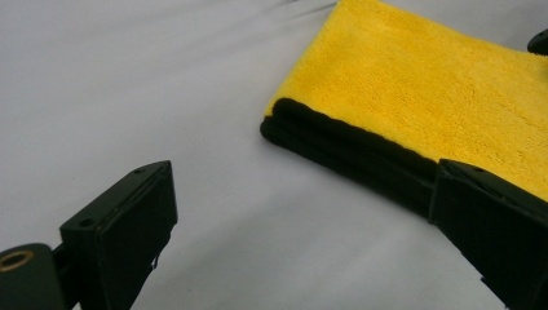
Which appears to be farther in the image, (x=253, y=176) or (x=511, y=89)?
(x=511, y=89)

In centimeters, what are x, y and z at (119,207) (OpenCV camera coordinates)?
(-3.6, 1.2, 6.5)

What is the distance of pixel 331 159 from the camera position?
6.05 inches

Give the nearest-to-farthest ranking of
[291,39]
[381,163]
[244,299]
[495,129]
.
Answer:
[244,299]
[381,163]
[495,129]
[291,39]

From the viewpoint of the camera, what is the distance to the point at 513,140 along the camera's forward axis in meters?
0.162

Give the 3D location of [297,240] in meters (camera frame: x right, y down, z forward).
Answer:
(0.011, 0.041, 0.133)

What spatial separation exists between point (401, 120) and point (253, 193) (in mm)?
95

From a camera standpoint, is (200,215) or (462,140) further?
(462,140)

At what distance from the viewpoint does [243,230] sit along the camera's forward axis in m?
0.134

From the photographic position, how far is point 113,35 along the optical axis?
0.203m

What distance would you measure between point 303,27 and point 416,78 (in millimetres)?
96

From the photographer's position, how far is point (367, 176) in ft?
0.496

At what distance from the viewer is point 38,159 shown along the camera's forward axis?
146 millimetres

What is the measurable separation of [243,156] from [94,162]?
79 mm

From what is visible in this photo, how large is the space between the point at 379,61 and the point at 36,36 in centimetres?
23.9

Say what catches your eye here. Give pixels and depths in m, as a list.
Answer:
- cloth [420,91]: 0.177 m

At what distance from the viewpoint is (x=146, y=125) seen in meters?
0.162

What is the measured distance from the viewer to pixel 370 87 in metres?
0.176
